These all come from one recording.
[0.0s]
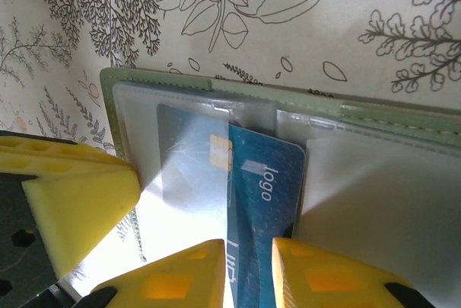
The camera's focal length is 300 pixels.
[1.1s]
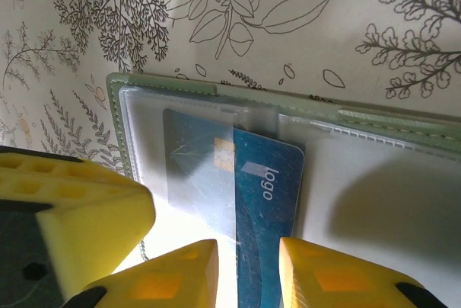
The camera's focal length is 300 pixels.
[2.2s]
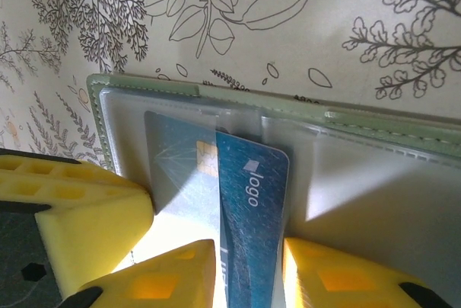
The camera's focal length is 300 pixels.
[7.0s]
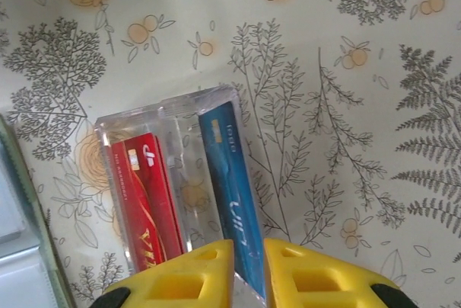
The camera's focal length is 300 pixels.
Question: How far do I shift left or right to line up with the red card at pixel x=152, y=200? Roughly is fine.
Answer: For the red card at pixel x=152, y=200: 5 cm left.

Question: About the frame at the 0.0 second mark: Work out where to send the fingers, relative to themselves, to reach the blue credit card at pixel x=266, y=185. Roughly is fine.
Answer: 1 cm right, 2 cm up and 1 cm forward, gripper frame.

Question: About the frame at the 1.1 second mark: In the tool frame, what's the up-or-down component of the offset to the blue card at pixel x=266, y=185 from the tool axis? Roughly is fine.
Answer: Looks like 2 cm up.

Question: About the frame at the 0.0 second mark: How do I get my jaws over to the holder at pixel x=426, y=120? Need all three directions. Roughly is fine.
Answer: 4 cm right, 5 cm up and 1 cm back, relative to the hand.

